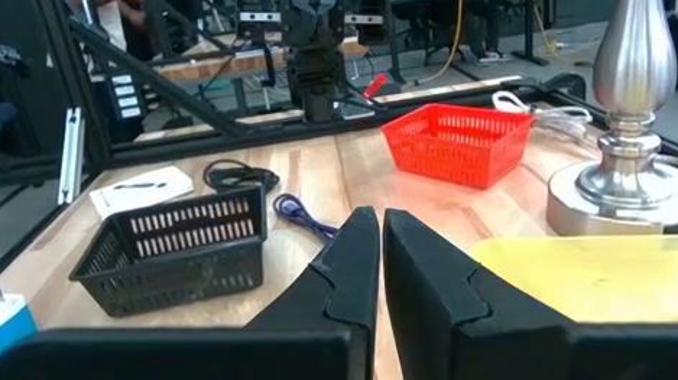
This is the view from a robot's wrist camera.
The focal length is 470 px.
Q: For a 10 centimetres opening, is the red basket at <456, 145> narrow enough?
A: no
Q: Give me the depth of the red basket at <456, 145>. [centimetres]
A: 51.8 centimetres
